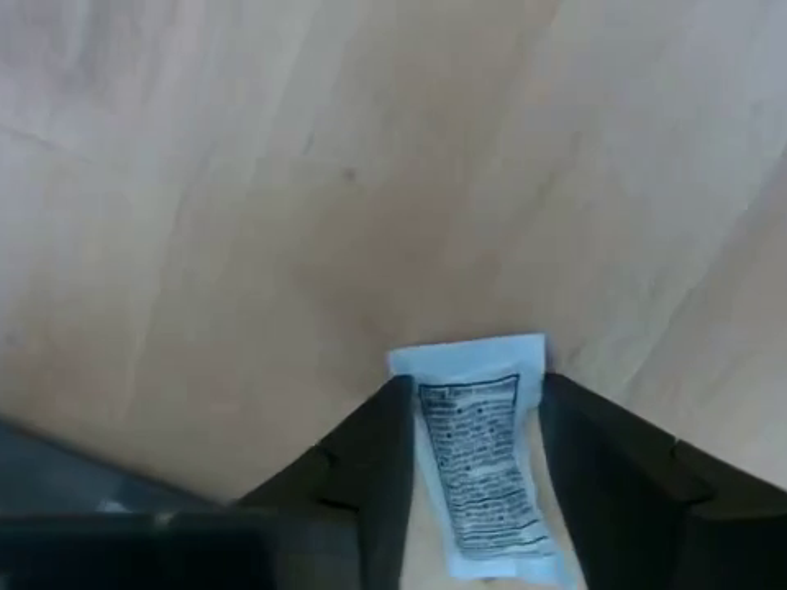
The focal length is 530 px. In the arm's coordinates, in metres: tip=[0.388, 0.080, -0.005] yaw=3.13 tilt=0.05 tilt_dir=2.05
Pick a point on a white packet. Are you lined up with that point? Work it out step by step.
White packet: pixel (479, 376)
Going straight down, the gripper lands at: (473, 392)
Offset right in the image ≈ 0.001 m
Offset up in the image ≈ 0.008 m
Image right, in the arm's axes = (cos(yaw), sin(yaw)) = (cos(3.13), sin(3.13)) = (-1.000, 0.012)
Image up, in the arm's axes = (-sin(yaw), cos(yaw)) = (-0.012, -1.000)
Move = offset right × image right + offset up × image up = 0.001 × (-1.000, 0.012) + 0.008 × (-0.012, -1.000) = (-0.001, -0.008) m
Target = tip + move = (0.388, 0.080) + (-0.001, -0.008) = (0.387, 0.072) m
Distance to move = √((-0.001)² + (-0.008)²) = 0.008 m
Lined up (within 0.02 m)? 0.008 < 0.02, so yes
